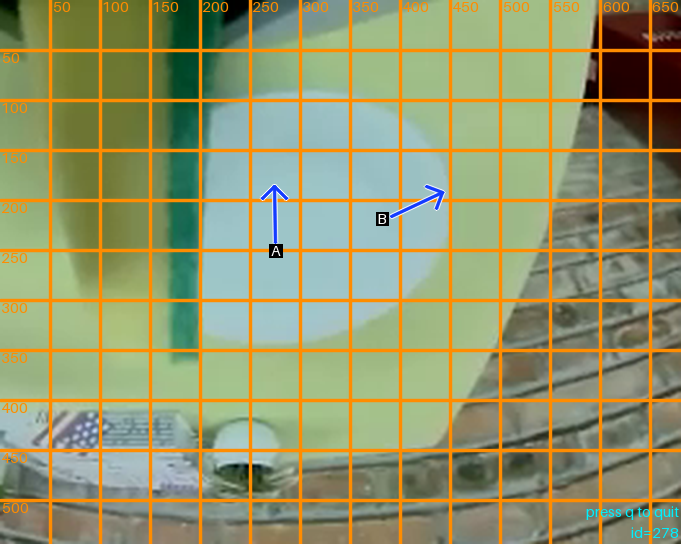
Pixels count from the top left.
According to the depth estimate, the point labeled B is 180 mm from the camera.
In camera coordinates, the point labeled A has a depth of 168 mm.
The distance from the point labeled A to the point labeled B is 73 mm.
